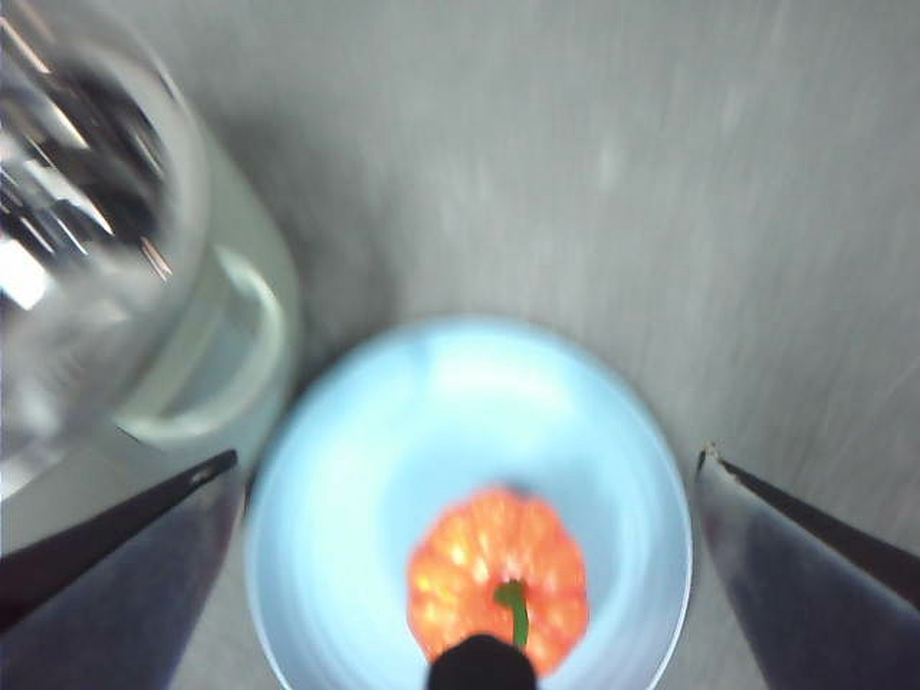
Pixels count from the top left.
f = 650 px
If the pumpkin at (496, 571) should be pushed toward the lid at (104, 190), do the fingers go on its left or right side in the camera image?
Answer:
right
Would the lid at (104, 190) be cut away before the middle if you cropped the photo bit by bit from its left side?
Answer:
yes
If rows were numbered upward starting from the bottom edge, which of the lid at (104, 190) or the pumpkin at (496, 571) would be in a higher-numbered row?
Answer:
the lid
